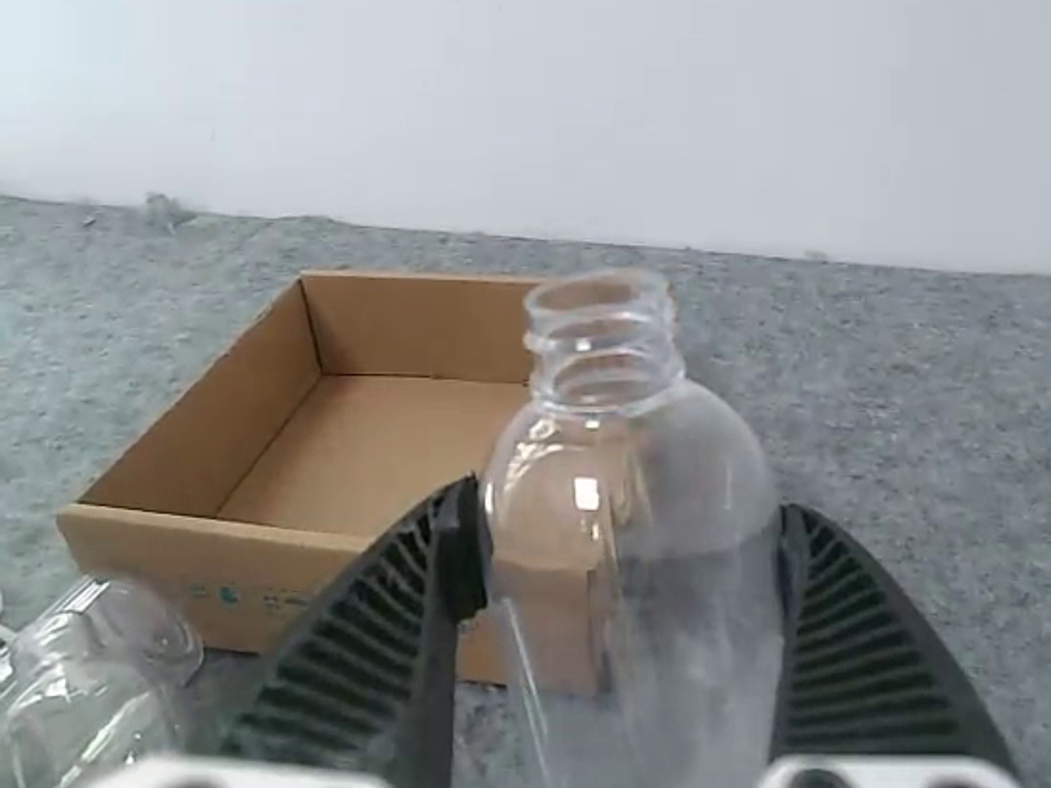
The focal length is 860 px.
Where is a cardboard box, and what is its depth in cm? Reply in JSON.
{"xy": [373, 388], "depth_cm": 36.3}
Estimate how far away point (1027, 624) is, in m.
0.25
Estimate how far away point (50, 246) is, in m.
0.51
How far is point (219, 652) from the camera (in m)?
0.26
